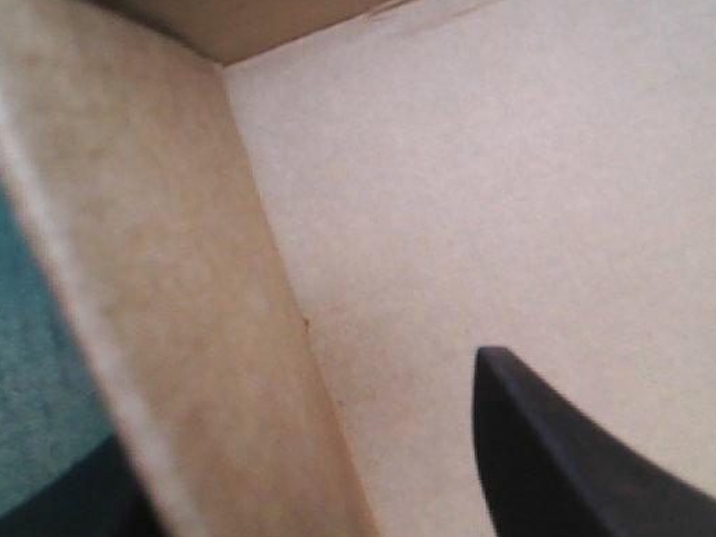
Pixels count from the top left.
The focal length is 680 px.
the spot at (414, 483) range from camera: 17.3 centimeters
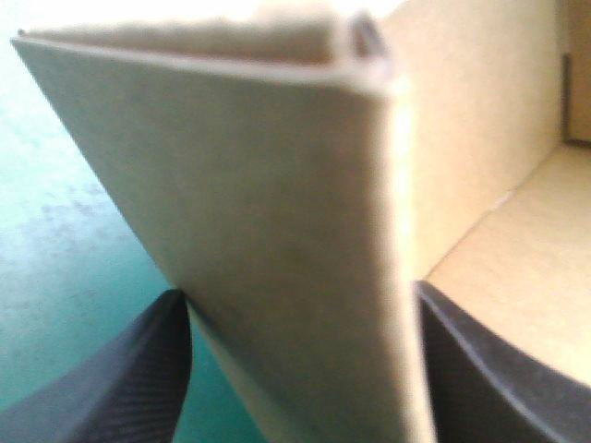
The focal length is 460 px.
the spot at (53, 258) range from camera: 29.6 centimeters
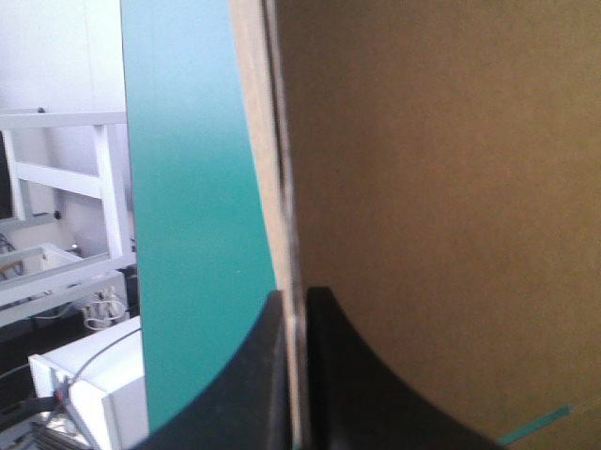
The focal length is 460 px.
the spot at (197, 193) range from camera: 44.7 centimeters
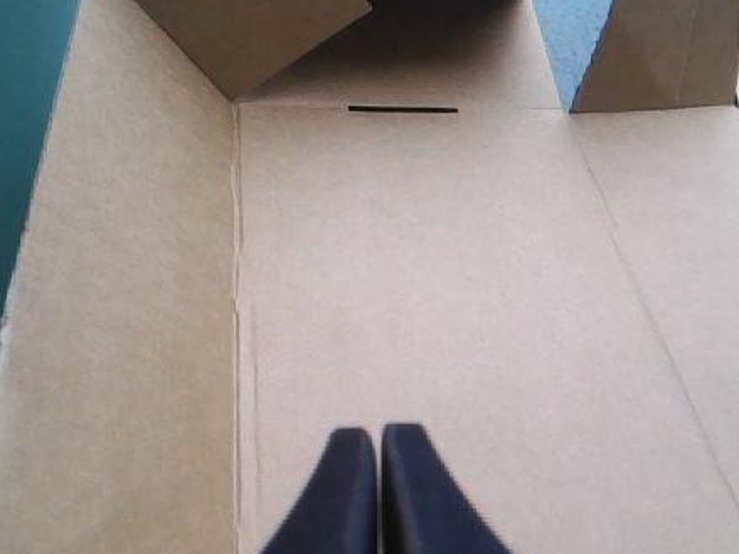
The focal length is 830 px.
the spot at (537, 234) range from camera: 39.0 centimeters
